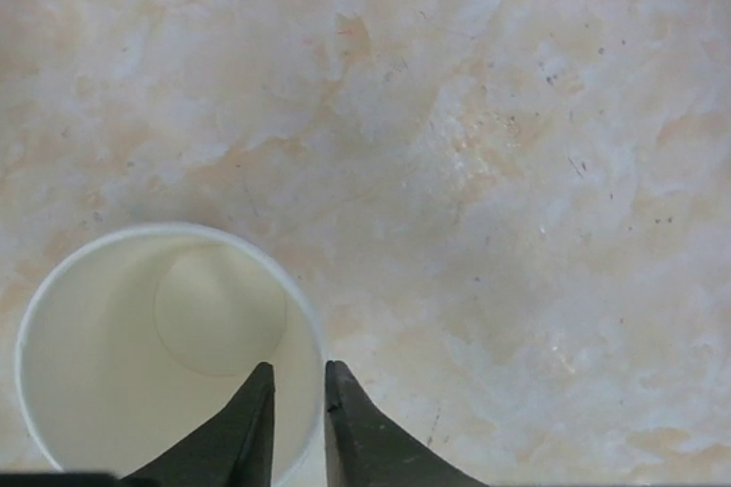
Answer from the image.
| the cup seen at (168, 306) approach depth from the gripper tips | 9.2cm |
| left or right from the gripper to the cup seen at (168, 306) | left |
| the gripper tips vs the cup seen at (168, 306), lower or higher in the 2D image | lower |
